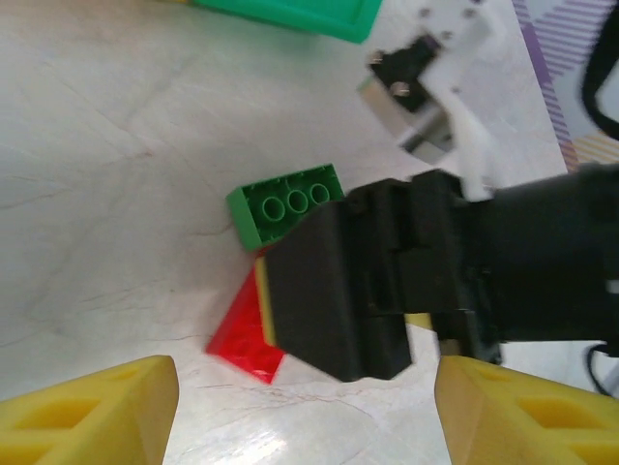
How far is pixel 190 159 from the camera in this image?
201 mm

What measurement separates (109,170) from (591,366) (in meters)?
0.46

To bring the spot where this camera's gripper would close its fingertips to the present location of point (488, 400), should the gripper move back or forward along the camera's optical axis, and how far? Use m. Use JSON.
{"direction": "back", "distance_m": 0.024}

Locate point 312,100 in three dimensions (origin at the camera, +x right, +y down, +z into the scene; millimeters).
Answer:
(6, -90, 256)

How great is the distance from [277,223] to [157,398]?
0.417 ft

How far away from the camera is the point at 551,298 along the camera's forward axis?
0.11 m

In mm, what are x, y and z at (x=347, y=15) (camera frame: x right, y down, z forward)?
(28, -138, 240)

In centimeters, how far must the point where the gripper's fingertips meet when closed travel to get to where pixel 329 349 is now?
3.7

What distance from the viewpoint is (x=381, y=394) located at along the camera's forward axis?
23.6 centimetres

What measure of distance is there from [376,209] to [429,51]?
6.5 centimetres

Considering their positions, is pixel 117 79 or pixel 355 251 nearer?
pixel 355 251

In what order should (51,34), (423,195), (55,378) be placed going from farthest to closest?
1. (51,34)
2. (55,378)
3. (423,195)

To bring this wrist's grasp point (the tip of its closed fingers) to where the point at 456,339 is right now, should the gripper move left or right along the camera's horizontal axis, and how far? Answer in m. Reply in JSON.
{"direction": "right", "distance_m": 0.044}

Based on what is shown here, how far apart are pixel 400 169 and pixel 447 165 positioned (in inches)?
2.04

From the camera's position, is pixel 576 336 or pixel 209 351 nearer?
pixel 576 336

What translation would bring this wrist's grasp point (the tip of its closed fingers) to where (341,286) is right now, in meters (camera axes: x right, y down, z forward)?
(0.012, -0.018, 0.033)

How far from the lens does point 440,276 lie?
0.11 m

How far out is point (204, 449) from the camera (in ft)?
0.57

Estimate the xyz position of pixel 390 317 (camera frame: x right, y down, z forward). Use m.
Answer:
(0.028, 0.027, 0.124)

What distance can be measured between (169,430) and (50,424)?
2.7 centimetres

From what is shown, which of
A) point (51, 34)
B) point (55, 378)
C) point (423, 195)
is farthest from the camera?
point (51, 34)

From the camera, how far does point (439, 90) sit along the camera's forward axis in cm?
14.1

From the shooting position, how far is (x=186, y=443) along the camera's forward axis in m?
0.17

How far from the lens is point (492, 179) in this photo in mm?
139

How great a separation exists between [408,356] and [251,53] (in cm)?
20.0

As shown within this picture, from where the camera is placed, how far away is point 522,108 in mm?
426

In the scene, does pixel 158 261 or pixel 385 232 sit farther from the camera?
pixel 158 261
